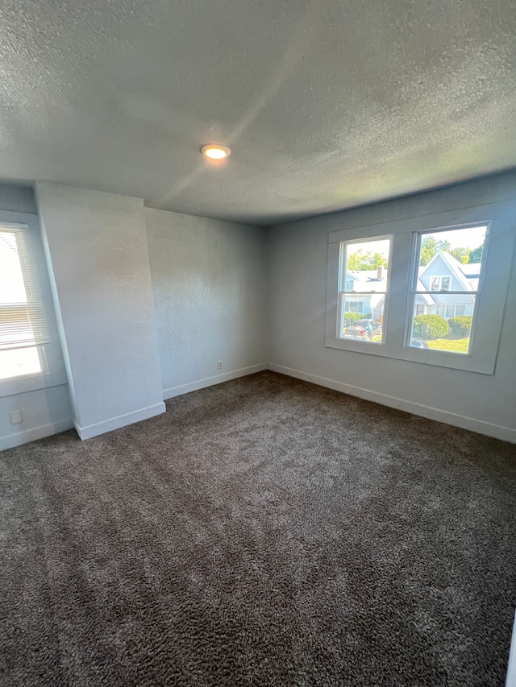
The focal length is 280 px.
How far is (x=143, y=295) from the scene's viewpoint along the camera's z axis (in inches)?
123

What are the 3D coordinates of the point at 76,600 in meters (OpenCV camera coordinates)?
(-0.91, 1.29, 1.38)

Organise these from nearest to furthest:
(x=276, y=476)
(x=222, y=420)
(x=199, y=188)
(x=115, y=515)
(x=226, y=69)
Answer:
(x=226, y=69) → (x=115, y=515) → (x=276, y=476) → (x=199, y=188) → (x=222, y=420)

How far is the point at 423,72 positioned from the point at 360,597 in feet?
8.18

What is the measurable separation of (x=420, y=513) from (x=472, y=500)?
1.46ft

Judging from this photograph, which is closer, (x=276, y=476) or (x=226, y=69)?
(x=226, y=69)

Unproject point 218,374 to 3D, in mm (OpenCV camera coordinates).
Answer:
(-626, 490, 4402)

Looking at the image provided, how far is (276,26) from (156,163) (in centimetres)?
138

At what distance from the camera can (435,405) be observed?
3096mm

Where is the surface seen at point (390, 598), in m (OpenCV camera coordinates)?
(0.66, 1.27, 1.37)

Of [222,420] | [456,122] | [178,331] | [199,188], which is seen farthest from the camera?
[178,331]

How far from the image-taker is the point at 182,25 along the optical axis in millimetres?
985

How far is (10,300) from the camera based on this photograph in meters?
2.59

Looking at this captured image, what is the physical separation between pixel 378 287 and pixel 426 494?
2.29m

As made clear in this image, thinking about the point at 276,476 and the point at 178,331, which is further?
the point at 178,331

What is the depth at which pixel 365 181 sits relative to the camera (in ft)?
8.34

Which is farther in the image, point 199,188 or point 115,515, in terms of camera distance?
point 199,188

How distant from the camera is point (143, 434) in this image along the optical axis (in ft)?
9.59

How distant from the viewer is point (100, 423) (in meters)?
2.93

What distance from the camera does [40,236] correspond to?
267cm

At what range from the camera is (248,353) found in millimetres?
4801

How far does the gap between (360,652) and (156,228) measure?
13.0 feet

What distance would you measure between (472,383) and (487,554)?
67.0 inches
